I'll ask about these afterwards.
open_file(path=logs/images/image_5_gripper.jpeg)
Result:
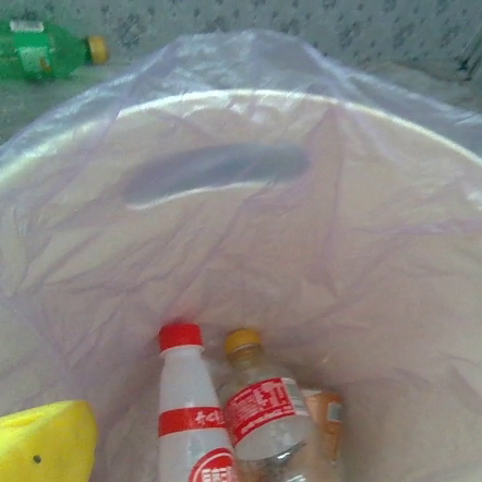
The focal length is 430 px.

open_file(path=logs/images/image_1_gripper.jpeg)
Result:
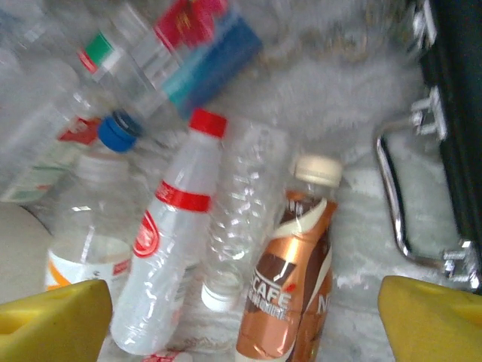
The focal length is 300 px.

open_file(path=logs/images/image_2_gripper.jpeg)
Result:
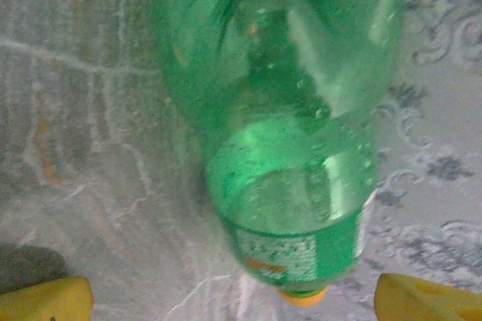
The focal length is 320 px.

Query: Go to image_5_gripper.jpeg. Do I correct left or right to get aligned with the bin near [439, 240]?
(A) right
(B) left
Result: A
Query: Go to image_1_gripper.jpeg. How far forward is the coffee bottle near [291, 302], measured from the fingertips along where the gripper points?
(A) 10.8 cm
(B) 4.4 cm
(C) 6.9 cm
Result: C
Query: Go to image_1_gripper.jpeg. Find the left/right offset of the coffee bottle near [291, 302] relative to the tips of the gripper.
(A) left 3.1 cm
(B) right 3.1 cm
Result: B
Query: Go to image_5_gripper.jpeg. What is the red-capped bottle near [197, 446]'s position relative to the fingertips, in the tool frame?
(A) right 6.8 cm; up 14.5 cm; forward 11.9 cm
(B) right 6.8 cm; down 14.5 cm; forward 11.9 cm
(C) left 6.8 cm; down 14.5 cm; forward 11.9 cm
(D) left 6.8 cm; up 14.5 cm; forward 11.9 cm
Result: C
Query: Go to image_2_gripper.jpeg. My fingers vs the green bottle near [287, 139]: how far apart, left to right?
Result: Right 1.4 cm.
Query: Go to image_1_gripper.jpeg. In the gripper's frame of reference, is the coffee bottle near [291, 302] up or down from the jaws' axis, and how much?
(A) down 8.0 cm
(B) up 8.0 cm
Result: A
